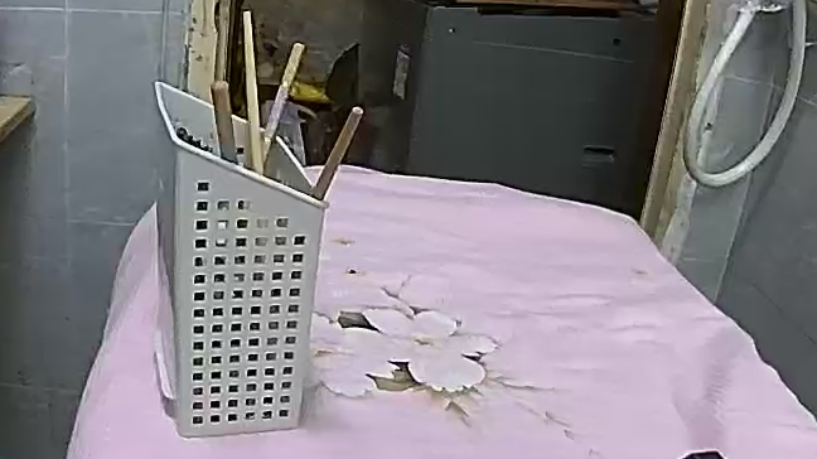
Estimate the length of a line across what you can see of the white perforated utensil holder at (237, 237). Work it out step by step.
True size ≈ 7.7 cm
Edge pixels: (161, 260), (317, 256)
Size in the image = sqrt((317 - 161)^2 + (260 - 256)^2) = 156 px
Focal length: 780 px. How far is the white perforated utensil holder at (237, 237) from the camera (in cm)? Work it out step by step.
Distance = focal length * true size / size in the image = 780 * 7.7 / 156 = 38.5 cm
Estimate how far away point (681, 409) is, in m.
0.474
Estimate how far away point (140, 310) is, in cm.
52.1
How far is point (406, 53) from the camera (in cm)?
144.5
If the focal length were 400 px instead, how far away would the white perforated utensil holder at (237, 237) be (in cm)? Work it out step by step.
Distance = focal length * true size / size in the image = 400 * 7.7 / 156 = 19.7 cm
